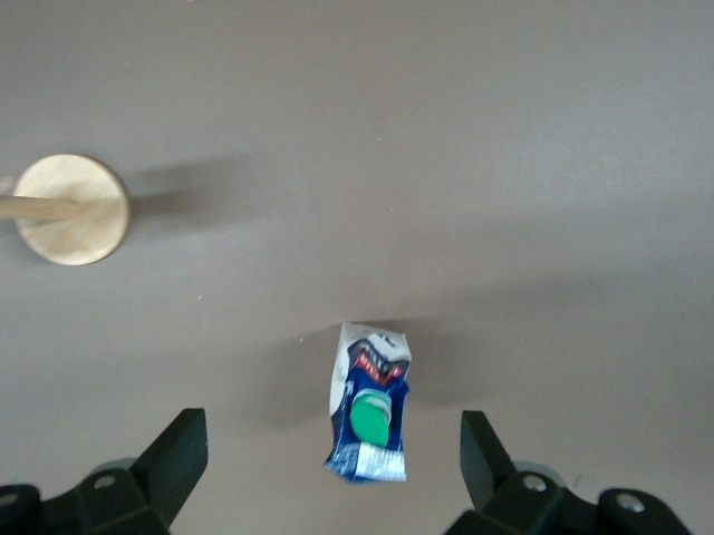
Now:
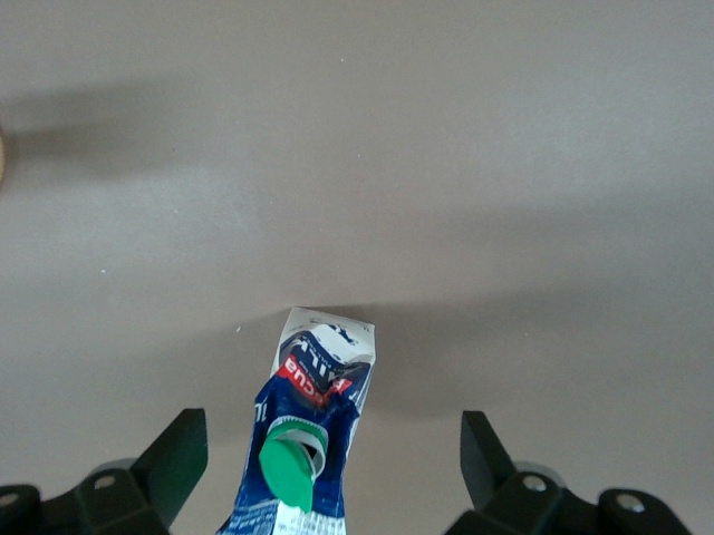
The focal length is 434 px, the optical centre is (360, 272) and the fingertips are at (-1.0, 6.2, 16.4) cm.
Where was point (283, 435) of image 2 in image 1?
[366, 400]
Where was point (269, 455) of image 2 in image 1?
[357, 413]
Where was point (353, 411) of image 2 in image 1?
[405, 388]
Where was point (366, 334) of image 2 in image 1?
[402, 341]
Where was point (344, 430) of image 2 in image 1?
[401, 399]
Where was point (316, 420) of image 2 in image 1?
[384, 391]
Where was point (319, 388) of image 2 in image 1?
[381, 374]
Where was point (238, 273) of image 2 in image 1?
[301, 297]
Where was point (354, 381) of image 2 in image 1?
[403, 370]
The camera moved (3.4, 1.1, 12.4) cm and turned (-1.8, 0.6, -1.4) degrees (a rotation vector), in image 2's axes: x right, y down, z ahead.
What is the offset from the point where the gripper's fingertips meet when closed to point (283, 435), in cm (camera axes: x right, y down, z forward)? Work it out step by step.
Same point in image 1: (366, 400)
Lens distortion: small
Without the rotation = (366, 400) rotated by (1.8, -0.6, 1.4) degrees = (358, 385)
Disparity in x = 358 - 283 = 75 px
Pixels from centre = 358 - 360 = -2 px
Depth = (focal length · move right - pixels from centre · move ahead) / disparity = (434 · 3.4 - (-2) · 12.4) / 75 = (1475.6 - (-24.8)) / 75 = 1500.4 / 75 = 20.0 cm
Right of the camera = (x - centre x) · depth / focal length = (283 - 360) · 20.0 / 434 = -3.5 cm
Down from the camera = (y - centre y) · depth / focal length = (435 - 272) · 20.0 / 434 = 7.5 cm
From the fingertips = (right, down, depth) - fingertips = (-3.5, 7.5, 20.0) - (-1.0, 6.2, 16.4) = (-2.5, 1.3, 3.6) cm
Would the fingertips close on that exact spot? no
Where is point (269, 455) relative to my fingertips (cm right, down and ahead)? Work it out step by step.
Same point in image 1: (357, 413)
Lens distortion: small
Without the rotation = (357, 413) rotated by (1.8, -0.6, 1.4) degrees = (349, 398)
Disparity in x = 349 - 269 = 80 px
Pixels from centre = 349 - 360 = -11 px
Depth = (focal length · move right - pixels from centre · move ahead) / disparity = (434 · 3.4 - (-11) · 12.4) / 80 = (1475.6 - (-136.4)) / 80 = 1612 / 80 = 20.1 cm
Right of the camera = (x - centre x) · depth / focal length = (269 - 360) · 20.1 / 434 = -4.2 cm
Down from the camera = (y - centre y) · depth / focal length = (455 - 272) · 20.1 / 434 = 8.5 cm
From the fingertips = (right, down, depth) - fingertips = (-4.2, 8.5, 20.1) - (-1.0, 6.2, 16.4) = (-3.2, 2.3, 3.7) cm
Would the fingertips close on that exact spot? no
